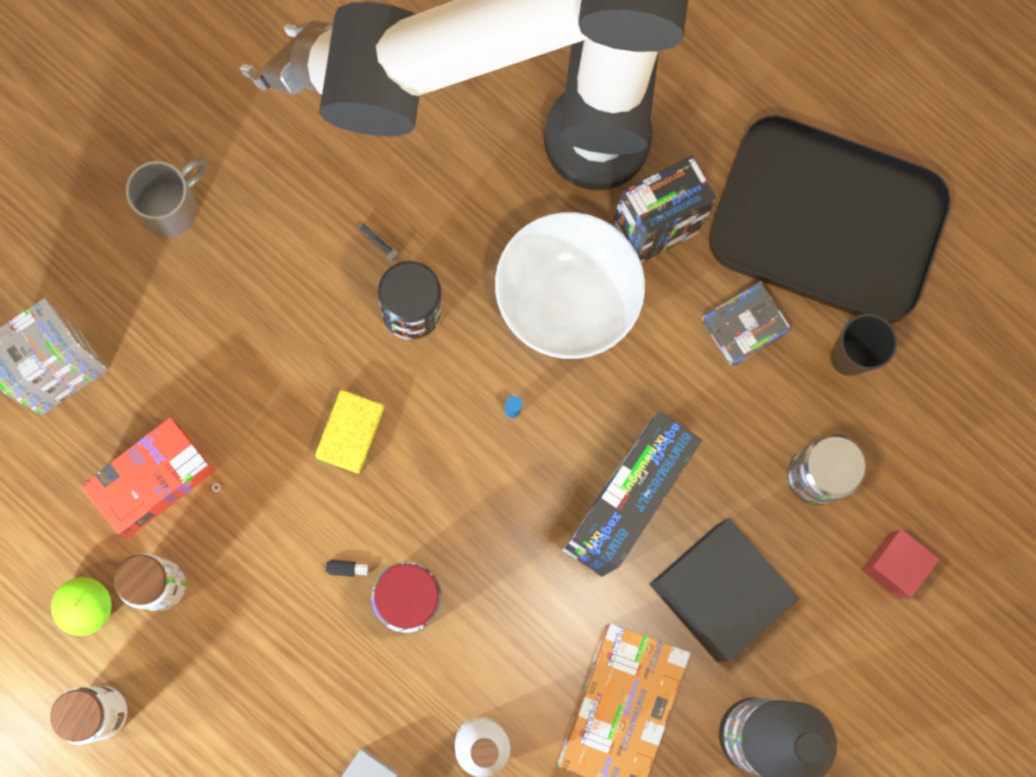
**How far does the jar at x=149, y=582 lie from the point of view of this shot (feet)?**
6.0

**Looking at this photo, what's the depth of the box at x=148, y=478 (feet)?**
6.3

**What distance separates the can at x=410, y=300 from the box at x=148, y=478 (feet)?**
1.2

